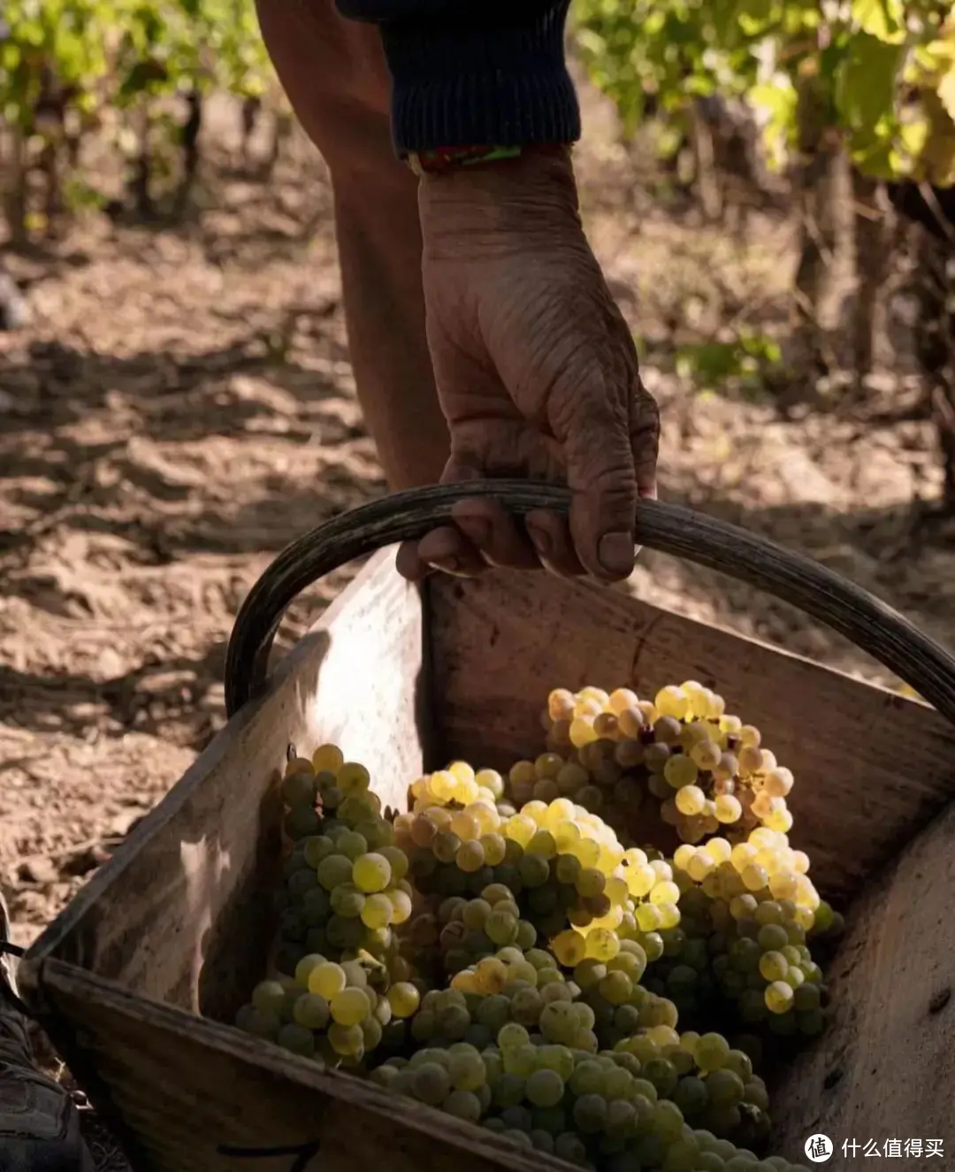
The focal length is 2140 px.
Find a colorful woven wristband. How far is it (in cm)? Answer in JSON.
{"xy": [469, 156], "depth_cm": 94.2}
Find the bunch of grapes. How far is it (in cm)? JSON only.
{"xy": [335, 918], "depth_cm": 90.0}
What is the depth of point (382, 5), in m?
0.92
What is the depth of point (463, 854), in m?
0.95
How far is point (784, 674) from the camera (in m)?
1.07
